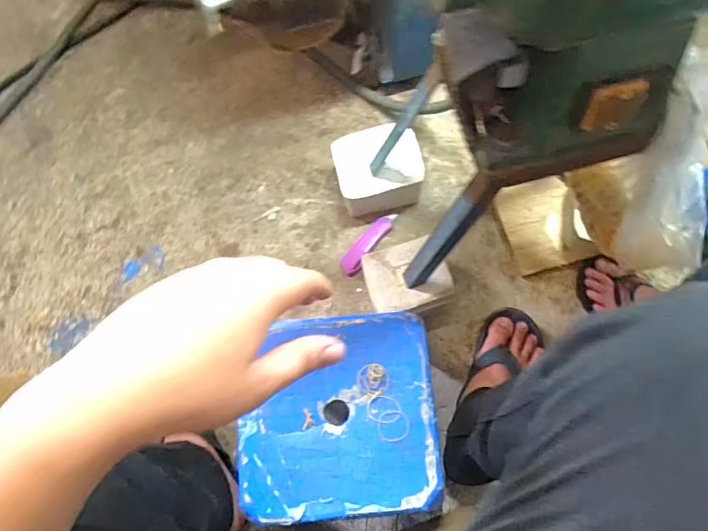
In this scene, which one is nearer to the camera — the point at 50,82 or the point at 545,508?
the point at 545,508

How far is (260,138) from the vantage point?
39.73 inches

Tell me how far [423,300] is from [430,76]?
1.116 ft

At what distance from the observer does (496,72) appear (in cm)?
49.2

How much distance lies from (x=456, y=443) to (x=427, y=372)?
0.509 ft

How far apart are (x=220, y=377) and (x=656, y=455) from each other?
0.870 ft

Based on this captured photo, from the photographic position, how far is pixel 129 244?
0.96 meters

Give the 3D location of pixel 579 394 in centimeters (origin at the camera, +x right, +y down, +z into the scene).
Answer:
(16.7, 9.6, 35.0)

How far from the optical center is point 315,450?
62.5 cm

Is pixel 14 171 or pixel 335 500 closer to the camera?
pixel 335 500

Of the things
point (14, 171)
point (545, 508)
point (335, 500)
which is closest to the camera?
point (545, 508)

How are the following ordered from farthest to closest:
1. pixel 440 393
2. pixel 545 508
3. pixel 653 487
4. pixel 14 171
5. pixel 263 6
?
1. pixel 14 171
2. pixel 440 393
3. pixel 263 6
4. pixel 545 508
5. pixel 653 487

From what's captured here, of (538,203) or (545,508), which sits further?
(538,203)

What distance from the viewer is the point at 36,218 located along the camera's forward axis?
0.98m

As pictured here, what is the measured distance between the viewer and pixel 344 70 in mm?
1041

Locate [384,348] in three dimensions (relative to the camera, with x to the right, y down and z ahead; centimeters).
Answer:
(4.1, 11.2, 65.5)

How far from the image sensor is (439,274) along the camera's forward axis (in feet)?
2.60

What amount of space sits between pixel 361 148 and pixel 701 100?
1.654ft

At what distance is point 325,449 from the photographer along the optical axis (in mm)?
625

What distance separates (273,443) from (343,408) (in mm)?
99

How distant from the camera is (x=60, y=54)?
111.3 centimetres

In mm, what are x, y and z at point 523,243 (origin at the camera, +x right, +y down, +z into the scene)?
(310, -40, 877)

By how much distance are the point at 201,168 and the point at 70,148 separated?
272 millimetres
